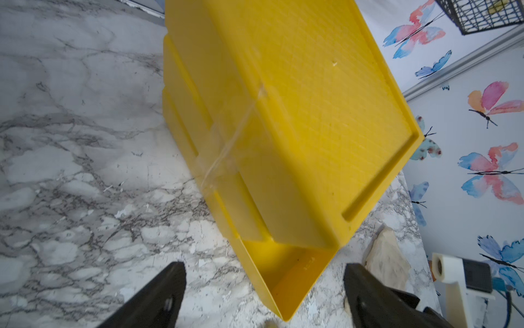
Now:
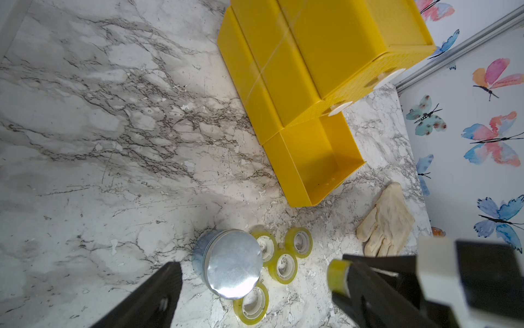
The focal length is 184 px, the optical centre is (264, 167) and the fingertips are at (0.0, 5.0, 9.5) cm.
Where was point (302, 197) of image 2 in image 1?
[272, 308]
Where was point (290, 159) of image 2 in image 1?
[254, 267]
